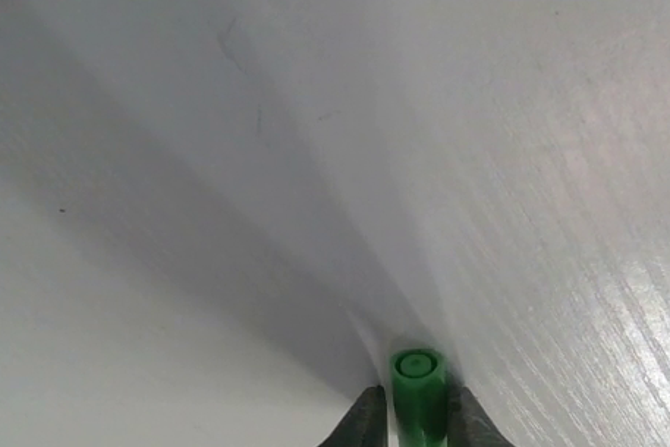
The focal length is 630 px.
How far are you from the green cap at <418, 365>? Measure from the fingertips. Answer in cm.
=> 1.4
